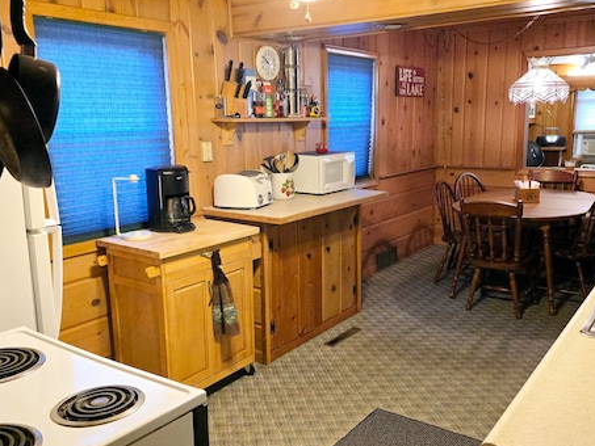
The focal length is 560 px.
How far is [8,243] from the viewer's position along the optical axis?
1.73 metres

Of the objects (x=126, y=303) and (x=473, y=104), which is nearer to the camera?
(x=126, y=303)

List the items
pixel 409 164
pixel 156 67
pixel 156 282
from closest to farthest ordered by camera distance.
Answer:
pixel 156 282, pixel 156 67, pixel 409 164

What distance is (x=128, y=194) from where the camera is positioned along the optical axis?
10.4ft

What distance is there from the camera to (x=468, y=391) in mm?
3032

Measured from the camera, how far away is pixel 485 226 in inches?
177

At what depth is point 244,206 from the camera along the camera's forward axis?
3.40 metres

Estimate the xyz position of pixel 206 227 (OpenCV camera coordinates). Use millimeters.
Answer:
(-510, 27, 3202)

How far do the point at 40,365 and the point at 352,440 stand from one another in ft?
5.16

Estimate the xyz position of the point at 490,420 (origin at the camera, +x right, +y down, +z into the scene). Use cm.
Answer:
(97, 100, 273)

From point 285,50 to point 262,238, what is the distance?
4.87ft

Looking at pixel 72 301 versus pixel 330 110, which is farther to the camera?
pixel 330 110

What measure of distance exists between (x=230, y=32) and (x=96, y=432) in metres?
2.92

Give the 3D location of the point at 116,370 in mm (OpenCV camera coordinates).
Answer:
(-473, 388, 1491)

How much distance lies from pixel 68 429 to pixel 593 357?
1236mm

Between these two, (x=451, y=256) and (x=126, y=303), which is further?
(x=451, y=256)

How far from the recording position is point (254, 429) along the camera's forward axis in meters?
2.71

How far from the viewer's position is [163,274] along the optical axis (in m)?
2.69

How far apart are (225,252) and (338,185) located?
1.31 meters

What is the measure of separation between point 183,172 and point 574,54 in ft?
14.4

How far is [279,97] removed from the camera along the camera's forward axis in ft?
12.9

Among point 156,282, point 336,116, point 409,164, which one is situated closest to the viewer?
point 156,282

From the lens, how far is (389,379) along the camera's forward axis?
3.20 m
